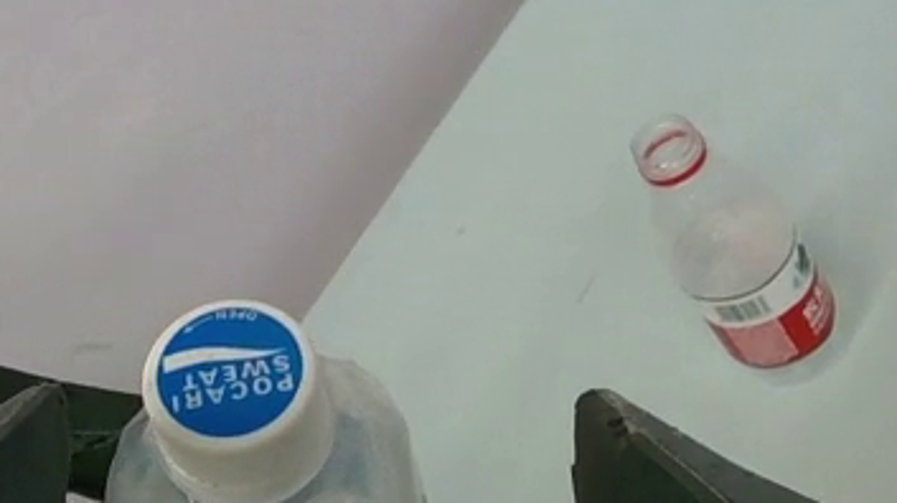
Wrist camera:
1. When packing a bag, which of the white cap at (240, 407) or the red-labelled bottle at (740, 262) is the bulkier item to fit in?
the red-labelled bottle
2. Pulled directly away from the camera, would the red-labelled bottle at (740, 262) lead the way ahead of the white cap at (240, 407)?
yes
3. If a gripper meant to grasp the leftmost of the red-labelled bottle at (740, 262) or the white cap at (240, 407) in the image slipped onto the other one, which did it end up grasping?
the red-labelled bottle
4. Turn the picture a quarter turn clockwise: would the white cap at (240, 407) be below or above the red-labelled bottle at (740, 262)?
above
5. If the arm drove the camera straight at either of the white cap at (240, 407) or the red-labelled bottle at (740, 262) at the same speed, which would leave more time to stop before impact?
the red-labelled bottle
6. If a lidar swept both from the same distance, which of the red-labelled bottle at (740, 262) or the white cap at (240, 407) would it hit with more beams?
the red-labelled bottle
